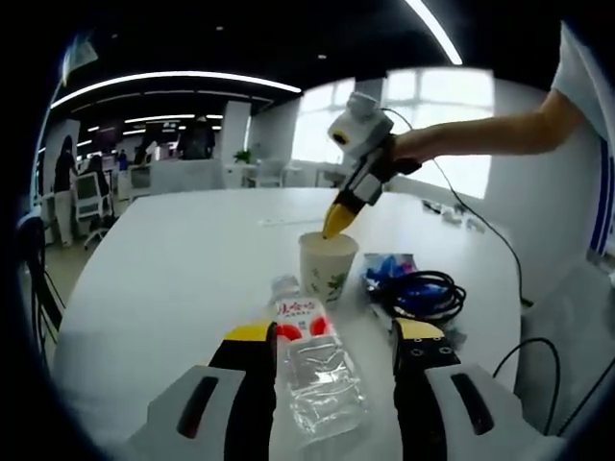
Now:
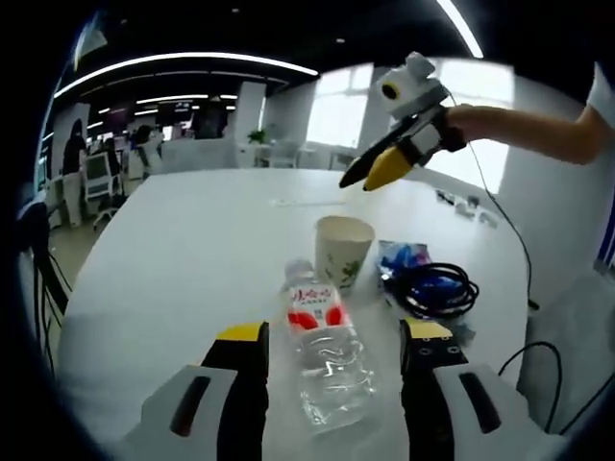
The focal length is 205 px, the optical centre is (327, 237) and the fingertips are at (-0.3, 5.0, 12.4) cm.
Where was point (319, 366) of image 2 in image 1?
[306, 376]
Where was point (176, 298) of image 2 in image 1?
[167, 315]
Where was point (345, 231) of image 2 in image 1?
[329, 246]
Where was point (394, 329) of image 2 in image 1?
[382, 339]
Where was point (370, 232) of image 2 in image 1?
[354, 246]
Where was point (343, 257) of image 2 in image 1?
[328, 271]
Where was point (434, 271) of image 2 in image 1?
[420, 279]
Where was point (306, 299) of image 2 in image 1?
[290, 311]
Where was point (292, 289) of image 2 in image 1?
[277, 303]
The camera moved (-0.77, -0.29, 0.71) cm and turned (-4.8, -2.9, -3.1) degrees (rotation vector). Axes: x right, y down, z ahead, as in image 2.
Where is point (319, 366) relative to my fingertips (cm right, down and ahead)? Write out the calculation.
Same point in image 1: (306, 376)
Lens distortion: too large to triangulate
Depth by eye ≈ 10.8 cm
Right of the camera ≈ -0.5 cm
Down from the camera ≈ 8.0 cm
Offset = (right, down, depth) − fingertips = (-0.5, 8.0, 10.8) − (-0.3, 5.0, 12.4) = (-0.2, 3.0, -1.6) cm
Between the fingers? no
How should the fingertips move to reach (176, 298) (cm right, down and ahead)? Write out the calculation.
Same point in image 1: (167, 315)
Lens distortion: too large to triangulate
Depth by eye ≈ 17.8 cm
Right of the camera ≈ -17.3 cm
Down from the camera ≈ 7.0 cm
Offset = (right, down, depth) − fingertips = (-17.3, 7.0, 17.8) − (-0.3, 5.0, 12.4) = (-17.0, 2.0, 5.4) cm
Between the fingers? no
